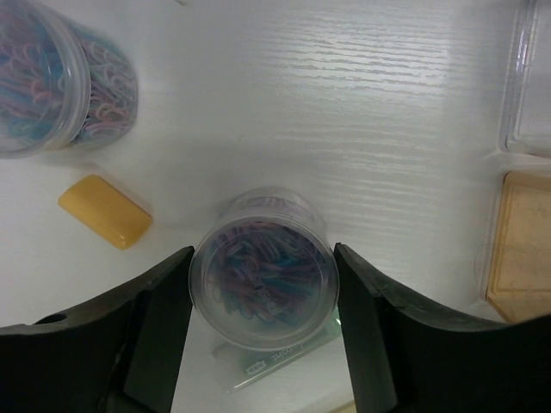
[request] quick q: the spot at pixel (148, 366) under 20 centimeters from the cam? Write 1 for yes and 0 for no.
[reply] 1
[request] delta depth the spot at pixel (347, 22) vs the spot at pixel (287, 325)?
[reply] About 2.2 centimeters
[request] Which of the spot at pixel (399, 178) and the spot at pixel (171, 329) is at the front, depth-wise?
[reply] The spot at pixel (171, 329)
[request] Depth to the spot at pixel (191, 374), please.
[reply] About 20.6 centimeters
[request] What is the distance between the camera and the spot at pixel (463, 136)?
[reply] About 16.7 centimeters
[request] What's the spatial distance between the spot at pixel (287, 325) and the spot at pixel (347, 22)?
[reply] About 13.8 centimeters
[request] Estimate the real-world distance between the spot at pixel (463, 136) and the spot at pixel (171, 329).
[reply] About 15.8 centimeters
